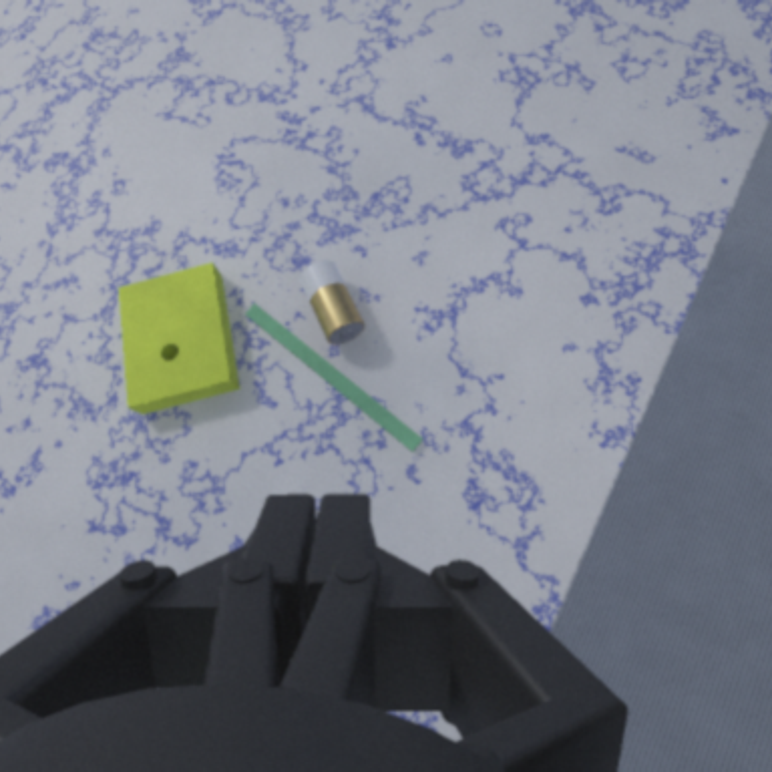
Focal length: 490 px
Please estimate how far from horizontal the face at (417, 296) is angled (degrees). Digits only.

0

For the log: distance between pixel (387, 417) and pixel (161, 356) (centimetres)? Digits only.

18.9

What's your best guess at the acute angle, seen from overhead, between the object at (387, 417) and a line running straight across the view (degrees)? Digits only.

40

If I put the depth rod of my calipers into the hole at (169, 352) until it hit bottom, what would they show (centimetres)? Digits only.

1.7

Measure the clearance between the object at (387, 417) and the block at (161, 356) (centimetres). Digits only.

1.5

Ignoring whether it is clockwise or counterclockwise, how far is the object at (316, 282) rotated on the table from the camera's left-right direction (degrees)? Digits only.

65

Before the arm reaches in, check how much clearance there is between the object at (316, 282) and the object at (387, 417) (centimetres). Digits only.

1.3

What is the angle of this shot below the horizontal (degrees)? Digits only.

72

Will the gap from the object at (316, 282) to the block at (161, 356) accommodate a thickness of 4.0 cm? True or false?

true

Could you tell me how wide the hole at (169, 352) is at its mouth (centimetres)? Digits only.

1.5

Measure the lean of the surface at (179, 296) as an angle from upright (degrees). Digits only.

90

